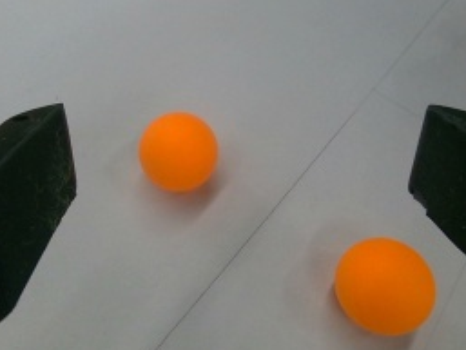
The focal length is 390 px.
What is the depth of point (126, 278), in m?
0.18
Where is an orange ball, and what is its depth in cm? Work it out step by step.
Position in the image: (385, 278)
Edge pixels: (336, 286), (434, 286)
Size in the image = 434 - 336 = 98 px
Actual size ≈ 3.8 cm
Depth = focal length · actual size / size in the image = 390 · 3.8 / 98 = 15.1 cm
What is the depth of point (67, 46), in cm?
26.4
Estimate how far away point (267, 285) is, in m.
0.19
